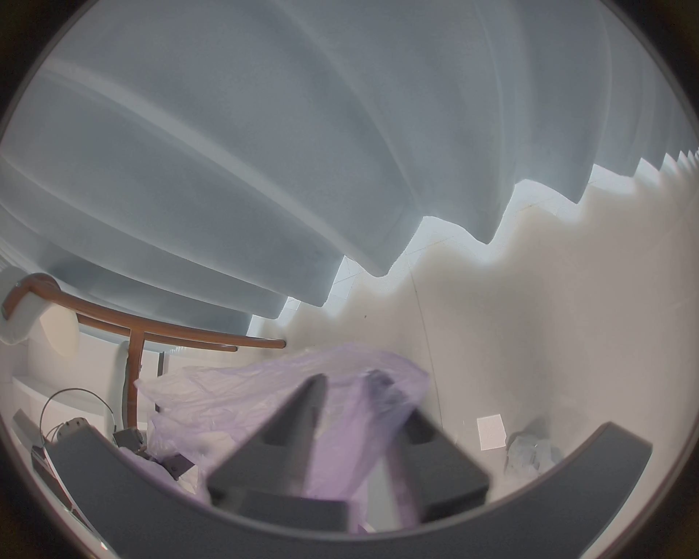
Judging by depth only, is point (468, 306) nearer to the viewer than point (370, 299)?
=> yes
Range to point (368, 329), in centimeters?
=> approx. 38.9 centimeters
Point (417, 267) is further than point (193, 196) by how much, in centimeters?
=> approx. 16.8 centimeters
